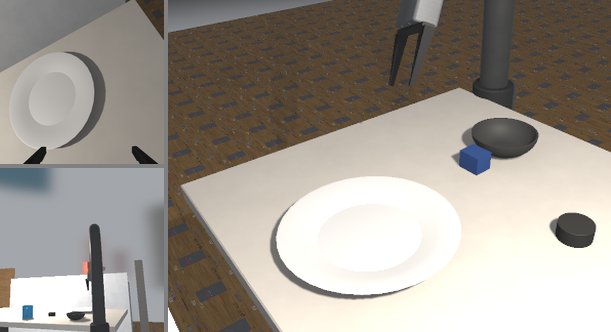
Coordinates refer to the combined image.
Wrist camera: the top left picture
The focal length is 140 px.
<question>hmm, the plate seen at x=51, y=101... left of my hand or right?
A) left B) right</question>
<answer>A</answer>
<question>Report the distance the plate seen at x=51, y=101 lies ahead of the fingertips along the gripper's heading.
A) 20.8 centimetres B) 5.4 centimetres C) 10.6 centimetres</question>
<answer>A</answer>
